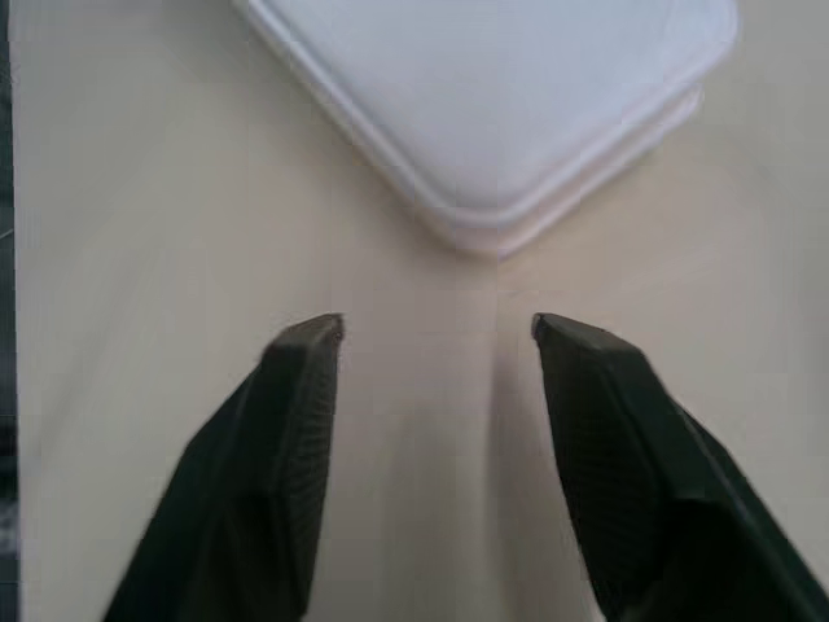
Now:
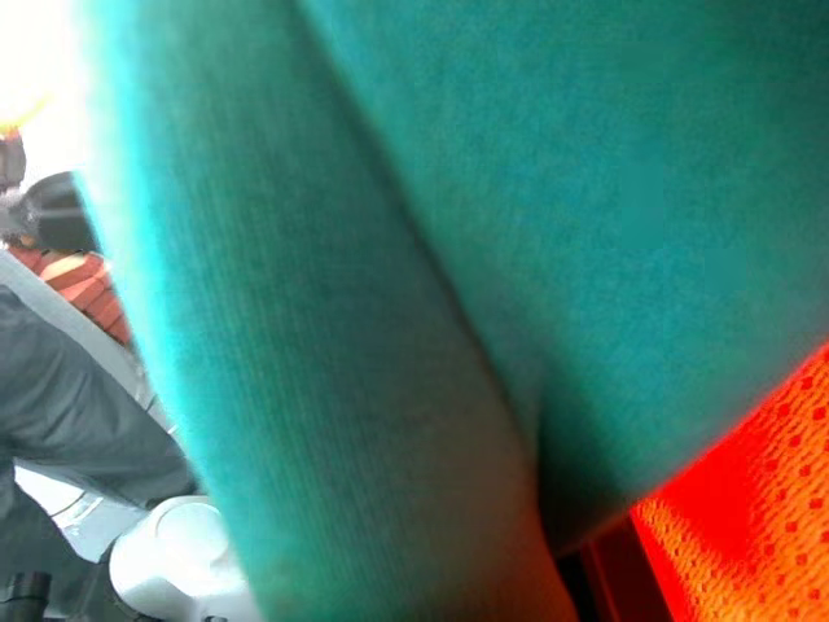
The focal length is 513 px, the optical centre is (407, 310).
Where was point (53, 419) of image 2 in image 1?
out of view
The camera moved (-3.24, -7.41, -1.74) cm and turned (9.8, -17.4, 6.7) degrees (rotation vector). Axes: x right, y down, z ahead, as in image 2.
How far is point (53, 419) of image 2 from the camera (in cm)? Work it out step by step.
Same point in image 1: out of view, so can't triangulate
Estimated depth ≈ 70.9 cm
